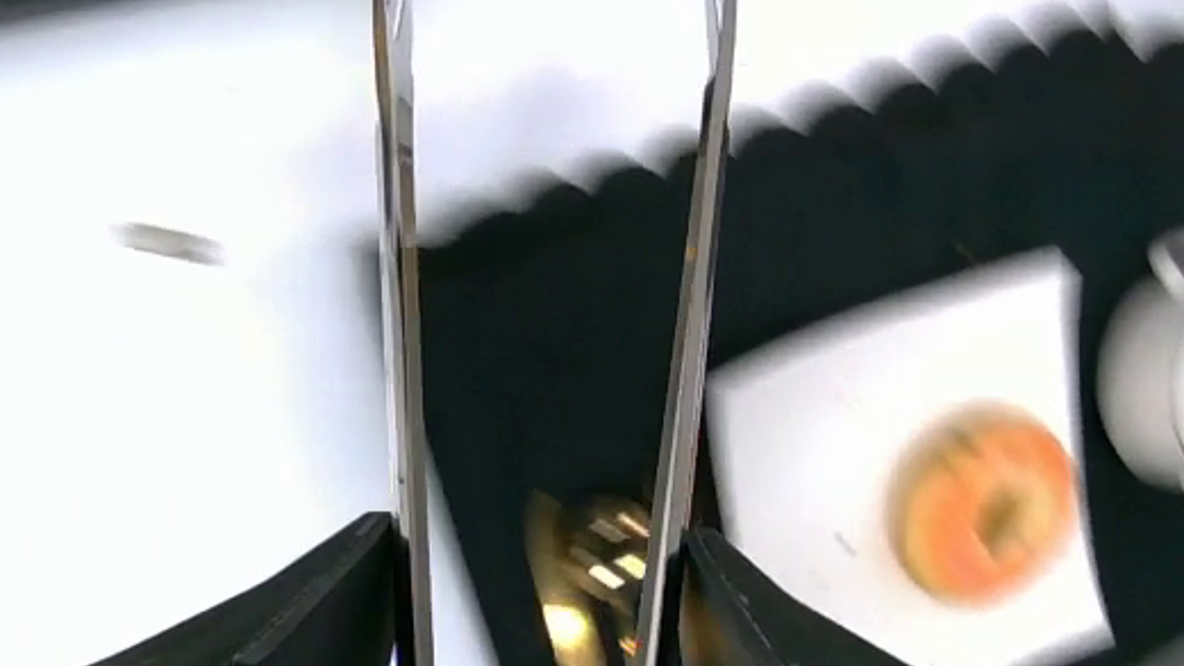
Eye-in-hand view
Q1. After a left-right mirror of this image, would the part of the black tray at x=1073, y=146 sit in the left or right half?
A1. Left.

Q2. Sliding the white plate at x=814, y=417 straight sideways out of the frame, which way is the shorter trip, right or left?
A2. Right.

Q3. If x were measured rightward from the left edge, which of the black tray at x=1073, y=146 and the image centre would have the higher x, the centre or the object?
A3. The object.

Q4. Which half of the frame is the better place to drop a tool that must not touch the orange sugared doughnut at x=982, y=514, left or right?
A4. Left.

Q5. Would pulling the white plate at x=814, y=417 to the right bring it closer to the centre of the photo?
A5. No.

